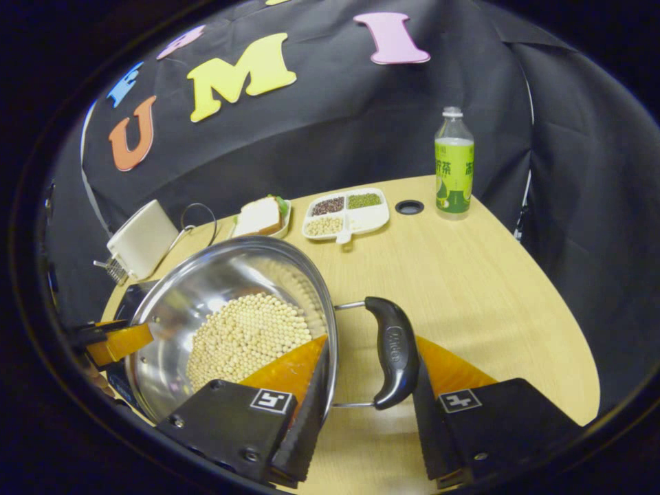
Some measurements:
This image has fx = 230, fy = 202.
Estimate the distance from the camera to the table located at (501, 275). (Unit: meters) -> 0.215
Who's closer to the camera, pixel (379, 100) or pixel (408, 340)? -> pixel (408, 340)
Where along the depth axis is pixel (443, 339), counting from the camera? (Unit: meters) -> 0.186
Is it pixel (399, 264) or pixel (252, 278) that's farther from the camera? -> pixel (399, 264)
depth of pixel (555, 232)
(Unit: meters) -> 0.425
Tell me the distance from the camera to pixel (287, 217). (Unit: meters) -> 0.457
